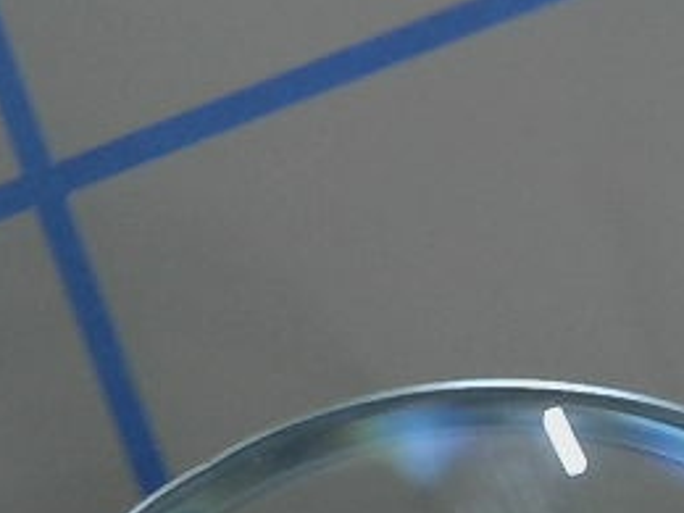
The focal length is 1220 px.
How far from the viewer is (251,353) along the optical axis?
0.35m

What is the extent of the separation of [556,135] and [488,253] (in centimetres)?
3.8

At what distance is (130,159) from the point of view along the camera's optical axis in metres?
0.36

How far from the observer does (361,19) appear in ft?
1.16

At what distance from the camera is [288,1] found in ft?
1.17

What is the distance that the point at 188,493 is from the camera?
21.8cm

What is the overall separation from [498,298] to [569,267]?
22 mm

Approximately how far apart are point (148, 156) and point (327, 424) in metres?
0.16

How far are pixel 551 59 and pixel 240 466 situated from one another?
17.3 cm

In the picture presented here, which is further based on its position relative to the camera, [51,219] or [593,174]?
[51,219]

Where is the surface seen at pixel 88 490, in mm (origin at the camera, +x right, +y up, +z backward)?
(-72, -67, -349)

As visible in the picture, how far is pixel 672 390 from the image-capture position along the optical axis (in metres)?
0.33

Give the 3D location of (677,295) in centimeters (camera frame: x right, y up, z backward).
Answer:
(9.2, -1.1, -33.1)

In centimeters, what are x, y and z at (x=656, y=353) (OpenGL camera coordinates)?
(8.6, -2.7, -33.0)

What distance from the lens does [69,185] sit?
0.36 meters

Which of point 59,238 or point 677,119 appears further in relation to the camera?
point 59,238

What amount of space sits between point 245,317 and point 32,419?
6.8cm

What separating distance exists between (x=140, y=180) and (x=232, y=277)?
0.128 ft

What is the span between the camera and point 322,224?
0.35 meters

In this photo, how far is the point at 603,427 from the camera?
22.0 centimetres
